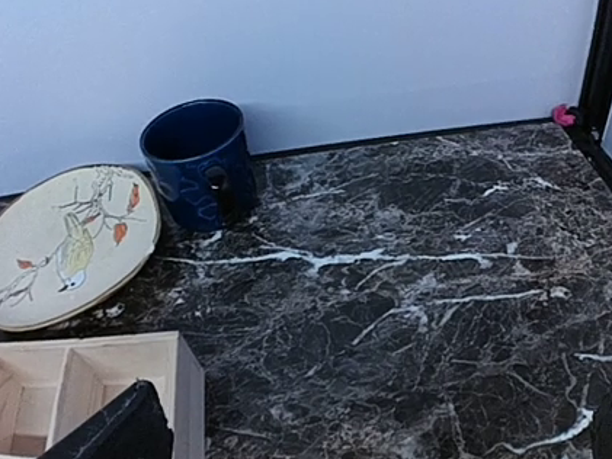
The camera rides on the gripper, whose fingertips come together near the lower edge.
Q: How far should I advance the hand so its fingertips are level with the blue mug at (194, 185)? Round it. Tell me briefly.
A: 28 cm.
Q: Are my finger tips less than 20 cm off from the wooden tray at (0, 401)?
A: No.
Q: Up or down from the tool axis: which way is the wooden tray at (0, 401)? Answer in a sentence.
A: Go down.
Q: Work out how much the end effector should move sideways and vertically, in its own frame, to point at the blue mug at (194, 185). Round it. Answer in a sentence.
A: Move the gripper 15 cm left and 8 cm down.
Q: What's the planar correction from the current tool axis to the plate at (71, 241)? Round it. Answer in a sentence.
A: The alignment correction needed for the plate at (71, 241) in the tool frame is 28 cm left and 13 cm down.
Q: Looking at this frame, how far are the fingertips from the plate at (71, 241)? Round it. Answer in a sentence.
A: It measures 41 cm.
